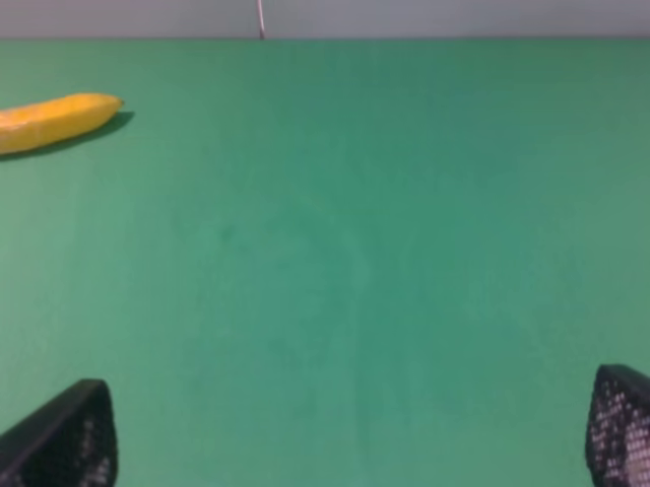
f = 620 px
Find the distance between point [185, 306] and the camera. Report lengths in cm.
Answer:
43.8 centimeters
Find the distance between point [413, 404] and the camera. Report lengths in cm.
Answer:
39.1 centimeters
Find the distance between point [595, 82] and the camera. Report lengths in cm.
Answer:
62.6 centimeters
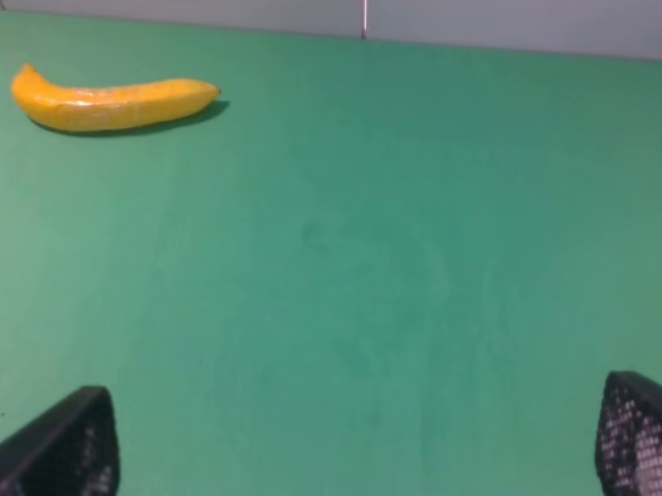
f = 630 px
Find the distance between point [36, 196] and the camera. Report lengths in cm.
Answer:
51.3 centimeters
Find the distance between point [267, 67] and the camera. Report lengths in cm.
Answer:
63.7 centimeters
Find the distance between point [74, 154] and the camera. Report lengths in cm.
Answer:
54.7 centimeters
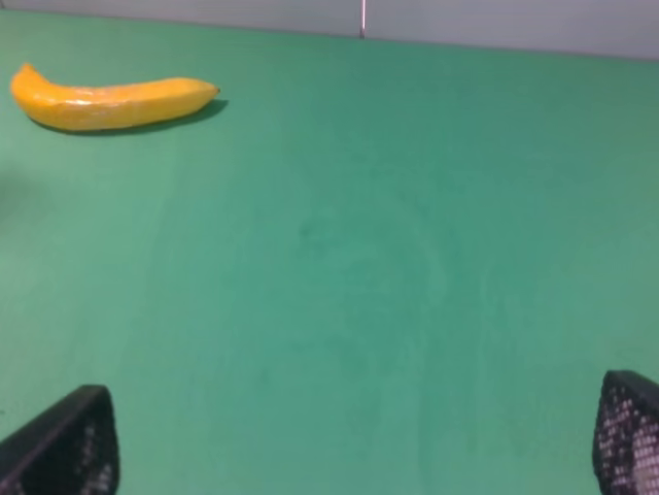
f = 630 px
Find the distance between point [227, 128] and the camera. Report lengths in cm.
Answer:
57.2 centimeters
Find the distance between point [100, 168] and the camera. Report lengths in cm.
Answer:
53.5 centimeters
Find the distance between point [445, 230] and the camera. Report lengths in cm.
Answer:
49.3 centimeters
